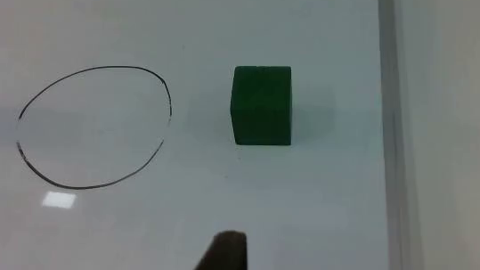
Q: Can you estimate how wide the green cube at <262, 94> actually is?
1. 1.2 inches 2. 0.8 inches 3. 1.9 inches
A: 3.
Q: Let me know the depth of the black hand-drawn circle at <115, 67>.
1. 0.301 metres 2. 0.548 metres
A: 2.
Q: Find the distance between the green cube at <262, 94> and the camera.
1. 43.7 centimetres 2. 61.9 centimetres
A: 1.
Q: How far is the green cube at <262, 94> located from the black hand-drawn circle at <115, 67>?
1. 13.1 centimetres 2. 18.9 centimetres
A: 2.
